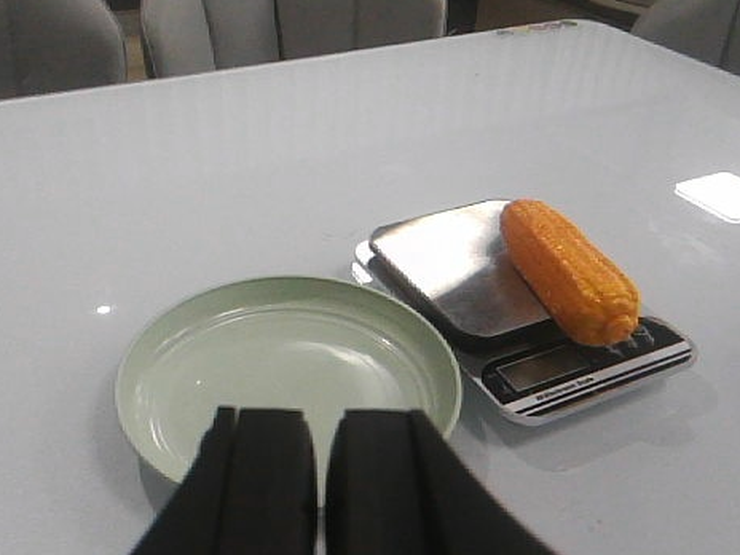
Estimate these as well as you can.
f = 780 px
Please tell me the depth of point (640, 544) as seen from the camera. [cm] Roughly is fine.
That's 41 centimeters.
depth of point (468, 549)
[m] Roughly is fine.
Depth: 0.08 meters.
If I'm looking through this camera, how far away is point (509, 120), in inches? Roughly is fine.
33 inches from the camera.
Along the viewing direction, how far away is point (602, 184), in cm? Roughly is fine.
It's about 73 centimeters away.
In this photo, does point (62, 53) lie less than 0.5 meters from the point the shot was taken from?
no
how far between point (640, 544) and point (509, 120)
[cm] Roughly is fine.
roughly 54 centimeters
